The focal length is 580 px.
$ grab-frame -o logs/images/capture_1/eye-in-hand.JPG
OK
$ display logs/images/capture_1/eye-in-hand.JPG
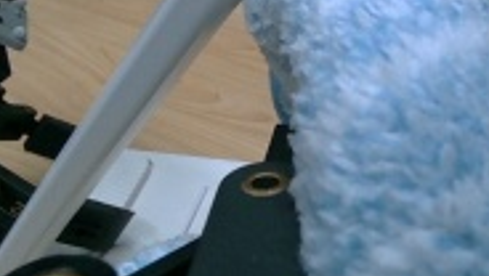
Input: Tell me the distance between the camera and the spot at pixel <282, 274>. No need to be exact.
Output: 64 mm
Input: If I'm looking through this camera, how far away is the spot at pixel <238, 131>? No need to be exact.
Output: 410 mm
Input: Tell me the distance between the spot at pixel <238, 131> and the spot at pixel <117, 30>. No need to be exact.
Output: 193 mm
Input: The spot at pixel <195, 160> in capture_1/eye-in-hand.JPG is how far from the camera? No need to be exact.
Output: 378 mm
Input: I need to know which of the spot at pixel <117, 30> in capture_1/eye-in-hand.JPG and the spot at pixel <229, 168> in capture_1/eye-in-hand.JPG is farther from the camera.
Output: the spot at pixel <117, 30> in capture_1/eye-in-hand.JPG
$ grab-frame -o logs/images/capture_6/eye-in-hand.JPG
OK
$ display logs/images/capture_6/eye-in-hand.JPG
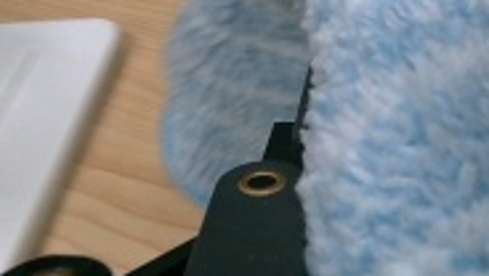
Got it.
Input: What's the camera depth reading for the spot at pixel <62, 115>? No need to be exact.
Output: 270 mm
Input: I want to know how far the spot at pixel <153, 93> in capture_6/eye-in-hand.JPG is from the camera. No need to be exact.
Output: 280 mm
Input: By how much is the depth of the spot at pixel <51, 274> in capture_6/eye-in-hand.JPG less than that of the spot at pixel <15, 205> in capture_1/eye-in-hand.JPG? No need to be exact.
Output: 223 mm
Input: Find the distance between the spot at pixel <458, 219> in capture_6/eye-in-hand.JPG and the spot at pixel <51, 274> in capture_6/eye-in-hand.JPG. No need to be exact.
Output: 45 mm
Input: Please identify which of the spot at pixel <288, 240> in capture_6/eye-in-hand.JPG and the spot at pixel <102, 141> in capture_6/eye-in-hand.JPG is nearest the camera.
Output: the spot at pixel <288, 240> in capture_6/eye-in-hand.JPG
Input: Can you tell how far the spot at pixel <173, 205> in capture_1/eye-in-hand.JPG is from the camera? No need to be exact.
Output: 352 mm
